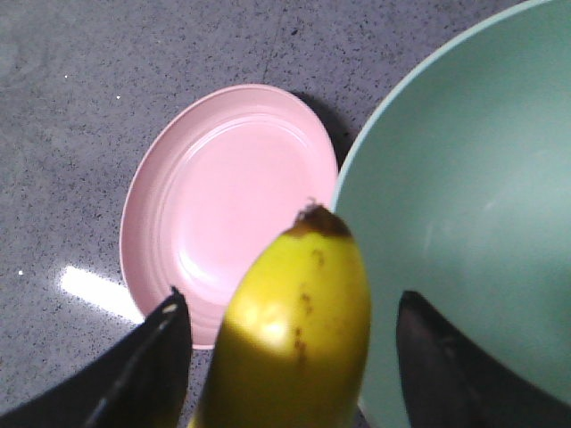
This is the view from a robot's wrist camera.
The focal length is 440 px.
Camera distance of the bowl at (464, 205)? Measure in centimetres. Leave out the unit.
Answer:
23.0
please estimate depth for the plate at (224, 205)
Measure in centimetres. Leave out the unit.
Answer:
33.7
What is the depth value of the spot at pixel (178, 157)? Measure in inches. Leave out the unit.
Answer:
14.8
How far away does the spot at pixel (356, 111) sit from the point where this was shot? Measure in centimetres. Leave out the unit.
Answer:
30.8
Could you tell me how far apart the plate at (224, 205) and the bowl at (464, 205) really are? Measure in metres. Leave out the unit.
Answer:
0.178
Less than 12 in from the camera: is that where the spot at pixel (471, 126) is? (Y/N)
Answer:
Y
